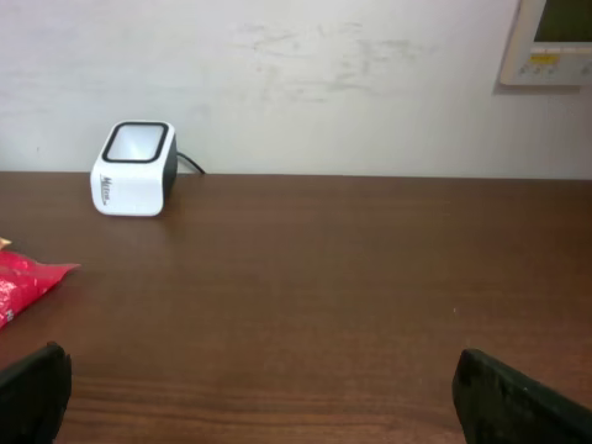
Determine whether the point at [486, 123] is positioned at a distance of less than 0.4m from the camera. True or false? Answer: False.
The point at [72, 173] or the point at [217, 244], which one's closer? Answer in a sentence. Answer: Checking the point at [217, 244] against the point at [72, 173], the one with less depth is the point at [217, 244].
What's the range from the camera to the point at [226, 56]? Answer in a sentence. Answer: The estimated depth of the point at [226, 56] from the camera is 0.545m.
